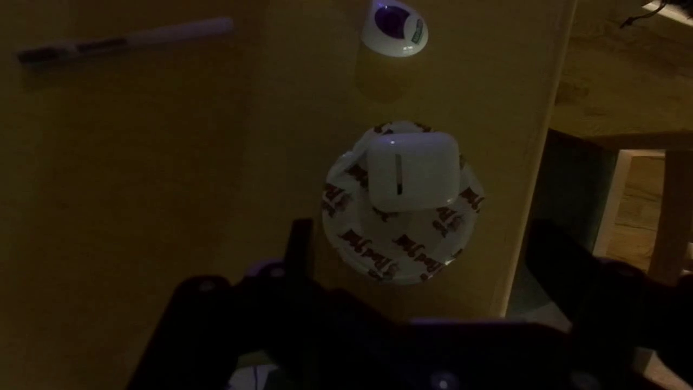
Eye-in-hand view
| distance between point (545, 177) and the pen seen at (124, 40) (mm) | 649 |
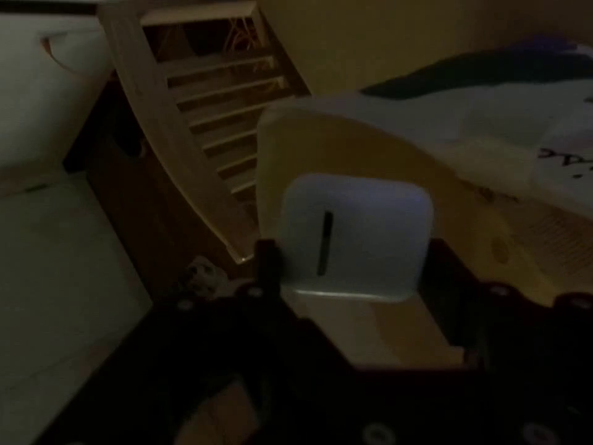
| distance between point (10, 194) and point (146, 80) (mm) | 1893 |
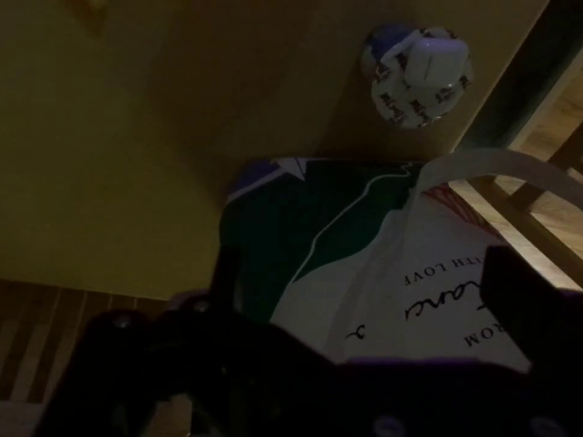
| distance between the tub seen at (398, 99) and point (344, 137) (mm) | 114 |
